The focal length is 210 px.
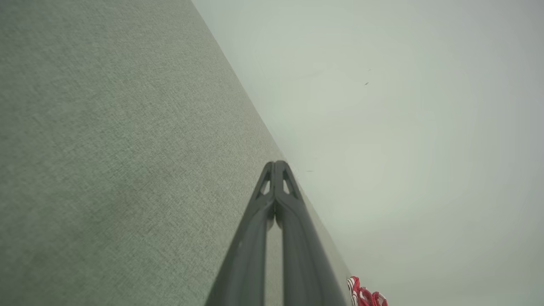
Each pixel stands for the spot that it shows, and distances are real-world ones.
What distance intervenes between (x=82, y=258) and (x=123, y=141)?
0.298 ft

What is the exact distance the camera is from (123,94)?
184 mm

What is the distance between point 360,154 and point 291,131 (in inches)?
8.94

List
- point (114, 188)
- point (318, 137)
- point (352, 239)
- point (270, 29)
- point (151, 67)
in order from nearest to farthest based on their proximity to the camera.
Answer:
point (114, 188) → point (151, 67) → point (270, 29) → point (318, 137) → point (352, 239)

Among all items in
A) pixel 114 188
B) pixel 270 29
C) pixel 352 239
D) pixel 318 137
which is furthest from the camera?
pixel 352 239

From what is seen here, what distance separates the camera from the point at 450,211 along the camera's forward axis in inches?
25.66

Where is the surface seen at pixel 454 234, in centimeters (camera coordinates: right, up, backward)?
(62.4, -25.0, -67.4)

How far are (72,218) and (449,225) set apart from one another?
0.92 m

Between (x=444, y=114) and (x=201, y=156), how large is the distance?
0.65 m

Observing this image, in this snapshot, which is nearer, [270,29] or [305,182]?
[270,29]

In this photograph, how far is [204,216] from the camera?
0.694 feet

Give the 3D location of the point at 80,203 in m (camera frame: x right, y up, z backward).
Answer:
(-0.125, -0.027, -0.128)

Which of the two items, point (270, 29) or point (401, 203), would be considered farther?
point (401, 203)

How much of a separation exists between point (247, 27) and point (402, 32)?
388mm

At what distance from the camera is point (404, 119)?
0.58 meters

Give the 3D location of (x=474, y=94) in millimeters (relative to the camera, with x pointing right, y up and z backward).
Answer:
(494, 165, -476)

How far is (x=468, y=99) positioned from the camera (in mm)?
487

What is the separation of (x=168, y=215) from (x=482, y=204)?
0.88 metres

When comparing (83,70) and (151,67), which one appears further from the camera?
(151,67)

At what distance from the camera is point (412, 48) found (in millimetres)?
505

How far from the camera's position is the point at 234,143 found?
31.9 cm

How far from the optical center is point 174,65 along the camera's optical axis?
0.27 m

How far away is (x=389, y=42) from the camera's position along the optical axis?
50.6cm
